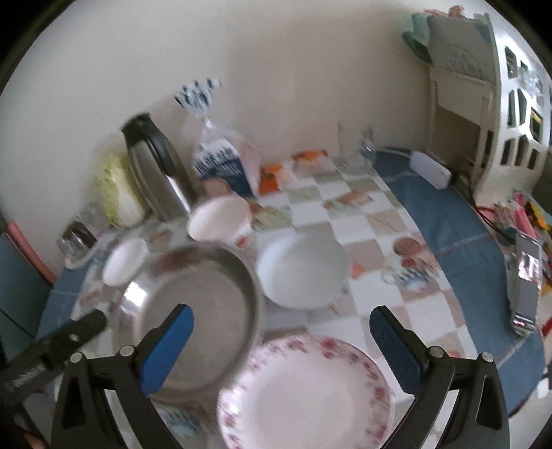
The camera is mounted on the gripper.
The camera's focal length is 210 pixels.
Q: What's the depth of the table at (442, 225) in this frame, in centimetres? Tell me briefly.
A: The depth at the table at (442, 225) is 30.9 cm.
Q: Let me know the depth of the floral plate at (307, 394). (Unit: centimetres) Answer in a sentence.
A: Relative to the camera, the floral plate at (307, 394) sits at a depth of 19.0 cm.
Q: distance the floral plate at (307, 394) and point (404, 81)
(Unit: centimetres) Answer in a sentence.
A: The estimated distance from point (404, 81) to the floral plate at (307, 394) is 71.6 cm.
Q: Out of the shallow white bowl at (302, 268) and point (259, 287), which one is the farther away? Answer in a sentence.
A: Of the shallow white bowl at (302, 268) and point (259, 287), the camera is farther from the shallow white bowl at (302, 268).
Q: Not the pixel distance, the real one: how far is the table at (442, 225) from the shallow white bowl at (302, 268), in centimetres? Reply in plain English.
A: Straight-line distance, the table at (442, 225) to the shallow white bowl at (302, 268): 28.1 cm.
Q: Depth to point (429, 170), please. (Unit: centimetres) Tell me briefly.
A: Point (429, 170) has a depth from the camera of 38.7 cm.
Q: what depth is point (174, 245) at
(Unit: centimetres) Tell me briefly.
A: The photo places point (174, 245) at a depth of 41.4 cm.
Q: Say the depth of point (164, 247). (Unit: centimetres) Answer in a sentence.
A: From where the picture was taken, point (164, 247) is about 41.6 cm away.
